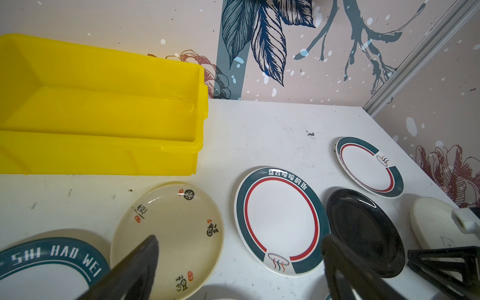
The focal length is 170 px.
(1) if the hand moves 10 cm straight ahead, does it still fall short of the yellow plastic bin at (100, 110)
Answer in JSON.
Solution: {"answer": true}
(2) In this image, how far are the gripper's fingertips from the black plate at (362, 226) in centimetres? Answer in JSON.
Solution: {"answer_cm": 37.2}
(3) How much lateral travel brings the tool tip in line with the yellow plastic bin in centimetres? Answer in JSON. Count right as positive.
Solution: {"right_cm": -29.6}
(4) gripper has to go left to reach the stamped cream plate at (177, 214)? Answer in JSON.
Solution: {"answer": true}
(5) Along the gripper's pointing direction, would the stamped cream plate at (177, 214) lie beyond a 30 cm advance? Answer in JSON.
Solution: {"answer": false}
